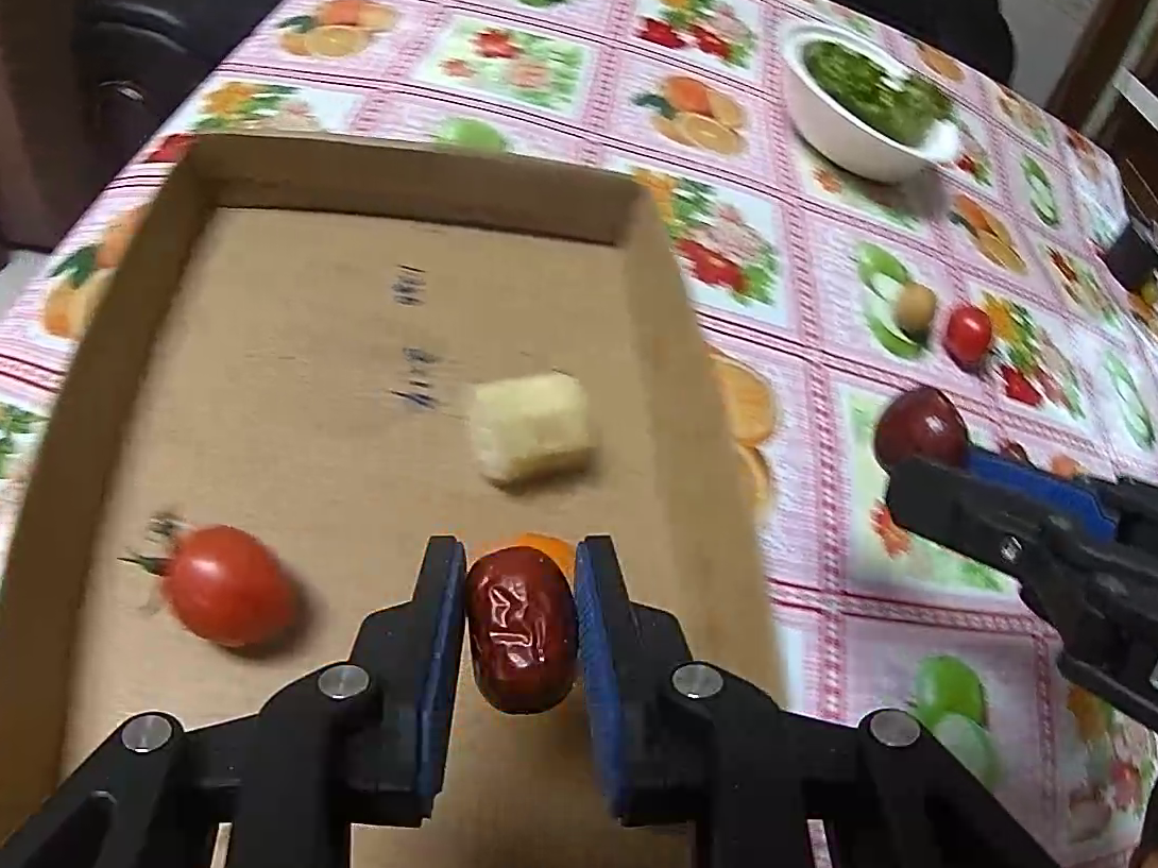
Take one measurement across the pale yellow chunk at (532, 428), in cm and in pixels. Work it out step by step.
Actual size ≈ 3.9 cm
Edge pixels: (470, 443), (591, 414)
Apparent size = √((591 - 470)² + (443 - 414)²) = 124 px
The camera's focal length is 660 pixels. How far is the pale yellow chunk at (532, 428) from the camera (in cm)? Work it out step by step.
Distance = focal length · actual size / apparent size = 660 · 3.9 / 124 = 20.8 cm
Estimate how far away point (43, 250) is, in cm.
119.9
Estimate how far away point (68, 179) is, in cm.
111.4
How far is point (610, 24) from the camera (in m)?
0.422
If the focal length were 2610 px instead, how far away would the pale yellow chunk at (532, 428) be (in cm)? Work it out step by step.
Distance = focal length · actual size / apparent size = 2610 · 3.9 / 124 = 82.1 cm
